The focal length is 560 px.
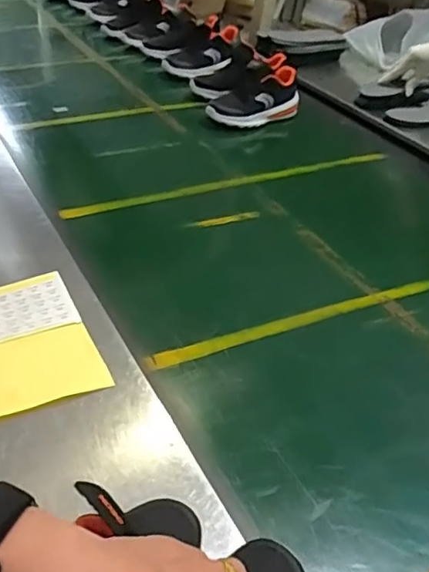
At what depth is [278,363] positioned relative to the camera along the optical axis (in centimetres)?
67.7

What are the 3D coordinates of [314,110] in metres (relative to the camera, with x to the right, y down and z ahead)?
(0.205, -0.378, 1.268)

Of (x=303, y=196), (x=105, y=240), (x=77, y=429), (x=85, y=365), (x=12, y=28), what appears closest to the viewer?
(x=77, y=429)

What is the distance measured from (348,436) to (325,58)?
112.9 cm

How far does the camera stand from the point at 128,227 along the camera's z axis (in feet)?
2.918

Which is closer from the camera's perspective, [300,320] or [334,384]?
[334,384]

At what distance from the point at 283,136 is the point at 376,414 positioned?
0.775 m

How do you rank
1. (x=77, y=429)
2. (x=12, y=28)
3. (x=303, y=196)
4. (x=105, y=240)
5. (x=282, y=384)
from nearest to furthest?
1. (x=77, y=429)
2. (x=282, y=384)
3. (x=105, y=240)
4. (x=303, y=196)
5. (x=12, y=28)

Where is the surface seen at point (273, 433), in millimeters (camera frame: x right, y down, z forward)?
(58, 155, 597)

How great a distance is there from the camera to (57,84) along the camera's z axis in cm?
135.5

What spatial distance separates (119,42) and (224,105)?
0.529m

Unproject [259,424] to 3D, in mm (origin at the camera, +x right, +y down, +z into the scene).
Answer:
(44, 147, 604)

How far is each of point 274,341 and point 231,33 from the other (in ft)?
3.133

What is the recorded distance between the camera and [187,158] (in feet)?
3.397

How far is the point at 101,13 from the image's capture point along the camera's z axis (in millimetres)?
1659

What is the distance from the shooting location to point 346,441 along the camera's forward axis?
607 mm

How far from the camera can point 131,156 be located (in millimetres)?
1042

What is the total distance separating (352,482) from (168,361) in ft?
0.751

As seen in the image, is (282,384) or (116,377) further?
(282,384)

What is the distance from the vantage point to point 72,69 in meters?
1.377

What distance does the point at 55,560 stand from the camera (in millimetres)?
270

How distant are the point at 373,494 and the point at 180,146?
69.9 cm

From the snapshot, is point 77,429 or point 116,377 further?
point 116,377
